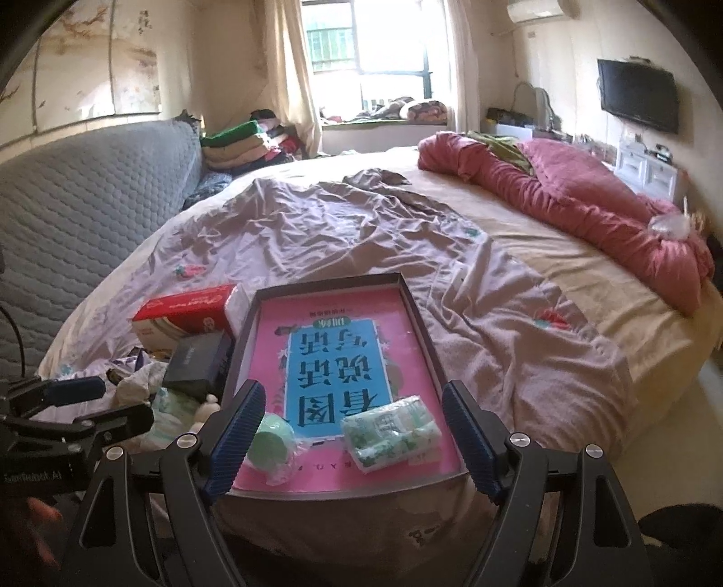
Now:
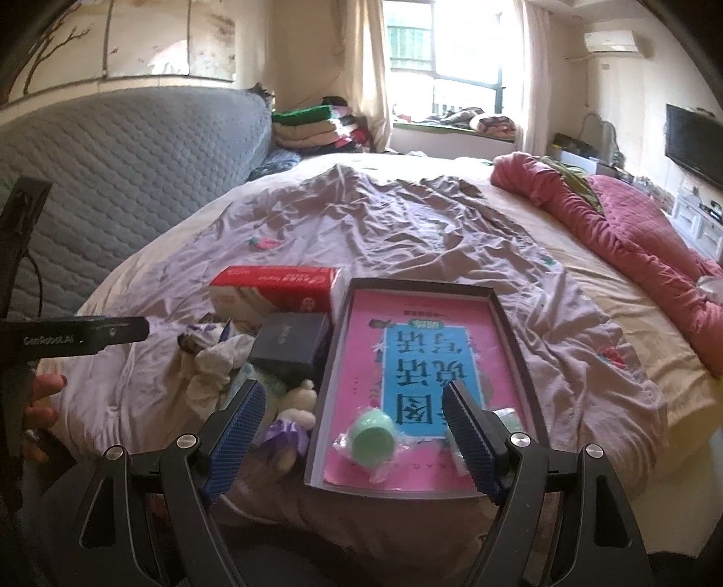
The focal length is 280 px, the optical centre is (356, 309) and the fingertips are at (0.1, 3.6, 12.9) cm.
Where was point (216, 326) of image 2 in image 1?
[135, 358]
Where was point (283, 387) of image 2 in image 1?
[195, 404]
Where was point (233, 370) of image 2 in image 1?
[151, 395]
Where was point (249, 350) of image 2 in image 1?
[162, 375]
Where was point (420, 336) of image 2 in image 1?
[324, 336]
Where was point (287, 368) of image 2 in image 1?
[199, 386]
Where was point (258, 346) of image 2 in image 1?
[170, 370]
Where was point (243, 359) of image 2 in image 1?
[158, 384]
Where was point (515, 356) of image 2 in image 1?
[424, 339]
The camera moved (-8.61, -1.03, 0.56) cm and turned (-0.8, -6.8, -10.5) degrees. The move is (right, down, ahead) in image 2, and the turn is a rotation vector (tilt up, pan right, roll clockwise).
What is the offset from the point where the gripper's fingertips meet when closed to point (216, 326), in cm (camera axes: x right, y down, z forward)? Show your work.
In image 1: (135, 358)
Lens distortion: too large to triangulate
Depth by eye: about 28.1 cm
Right of the camera: about -15.4 cm
Down from the camera: about 1.9 cm
From the fingertips = (right, down, depth) - fingertips = (-15.4, 1.9, 28.1) - (0.1, 3.6, 12.9) = (-15.5, -1.7, 15.2) cm
Would the fingertips close on that exact spot? no
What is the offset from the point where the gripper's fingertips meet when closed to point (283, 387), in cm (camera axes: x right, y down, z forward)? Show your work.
In image 1: (195, 404)
Lens distortion: too large to triangulate
Depth by eye: about 27.6 cm
Right of the camera: about -7.6 cm
Down from the camera: about 8.1 cm
From the fingertips = (right, down, depth) - fingertips = (-7.6, 8.1, 27.6) - (0.1, 3.6, 12.9) = (-7.7, 4.5, 14.7) cm
Would the fingertips close on that exact spot? no
